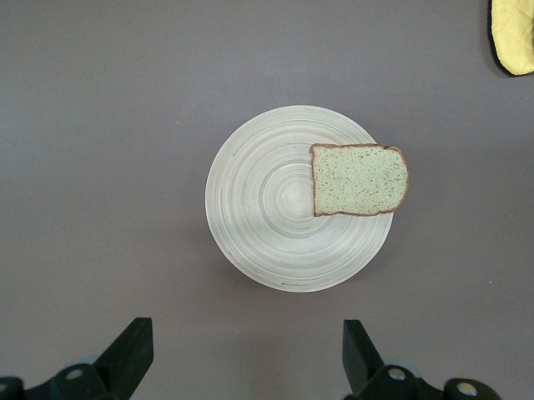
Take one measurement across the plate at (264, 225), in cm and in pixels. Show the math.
True size ≈ 29.7 cm
Opposite edges: (273, 109), (317, 289)
Apparent size = √((317 - 273)² + (289 - 109)²) = 185 px
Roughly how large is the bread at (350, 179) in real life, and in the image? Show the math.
True size ≈ 13.9 cm
Opposite edges: (312, 180), (407, 179)
Apparent size = √((407 - 312)² + (180 - 179)²) = 95 px
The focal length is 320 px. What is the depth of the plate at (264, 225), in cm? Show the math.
Depth = focal length · true size / apparent size = 320 · 29.7 / 185 = 51.4 cm
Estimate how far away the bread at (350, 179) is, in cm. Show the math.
Depth = focal length · true size / apparent size = 320 · 13.9 / 95 = 46.8 cm
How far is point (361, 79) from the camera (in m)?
0.509
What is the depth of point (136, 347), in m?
0.133
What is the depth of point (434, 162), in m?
0.524
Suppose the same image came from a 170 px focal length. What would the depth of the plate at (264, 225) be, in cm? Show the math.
Depth = focal length · true size / apparent size = 170 · 29.7 / 185 = 27.3 cm
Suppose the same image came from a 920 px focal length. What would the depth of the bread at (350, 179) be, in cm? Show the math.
Depth = focal length · true size / apparent size = 920 · 13.9 / 95 = 134.6 cm
